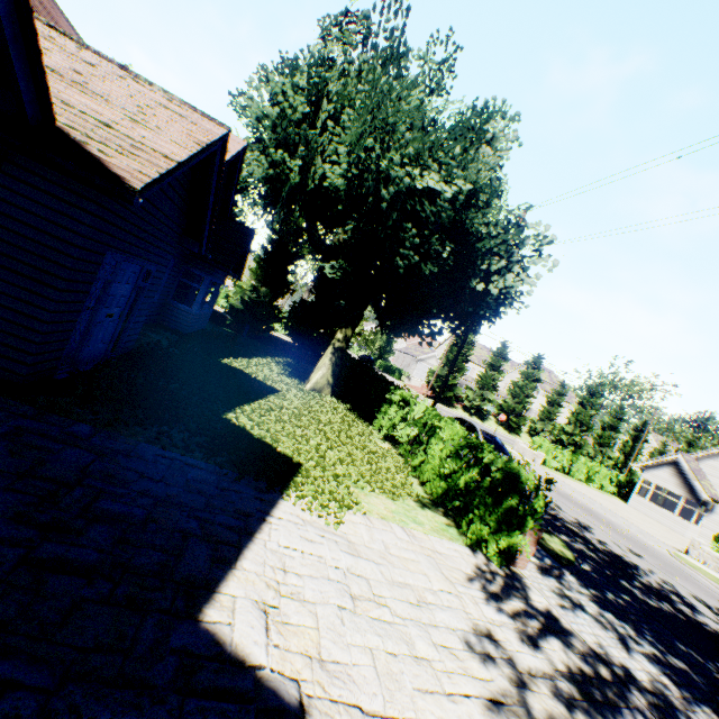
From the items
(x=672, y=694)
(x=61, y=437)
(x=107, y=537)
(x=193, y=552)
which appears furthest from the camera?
(x=672, y=694)

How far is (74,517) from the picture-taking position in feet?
11.1

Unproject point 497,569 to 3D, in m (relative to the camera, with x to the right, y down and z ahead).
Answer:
(2.46, 3.74, 6.42)

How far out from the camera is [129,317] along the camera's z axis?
8.19 meters

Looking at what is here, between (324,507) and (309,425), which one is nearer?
(324,507)

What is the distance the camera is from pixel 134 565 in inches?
125

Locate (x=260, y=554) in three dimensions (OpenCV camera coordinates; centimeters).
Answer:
(-111, 219, 403)

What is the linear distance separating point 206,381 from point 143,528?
6243 mm

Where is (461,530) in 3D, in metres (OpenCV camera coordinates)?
(1.97, 3.32, 6.97)

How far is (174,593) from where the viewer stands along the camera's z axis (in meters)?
3.08

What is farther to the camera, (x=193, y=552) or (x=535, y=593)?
(x=535, y=593)

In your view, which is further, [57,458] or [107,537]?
[57,458]

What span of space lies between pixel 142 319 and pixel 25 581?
24.1 ft

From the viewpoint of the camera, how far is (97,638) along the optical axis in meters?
2.48

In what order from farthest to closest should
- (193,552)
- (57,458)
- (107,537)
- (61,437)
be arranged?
(61,437)
(57,458)
(193,552)
(107,537)

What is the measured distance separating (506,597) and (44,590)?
19.1 feet

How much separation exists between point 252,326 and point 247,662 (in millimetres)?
19860

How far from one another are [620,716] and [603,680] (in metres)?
0.55

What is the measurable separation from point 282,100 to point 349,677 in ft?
41.3

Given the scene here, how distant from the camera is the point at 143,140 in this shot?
5.38 metres

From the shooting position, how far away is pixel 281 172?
37.2 ft

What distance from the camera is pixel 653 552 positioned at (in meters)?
14.4

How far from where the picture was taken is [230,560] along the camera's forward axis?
375cm
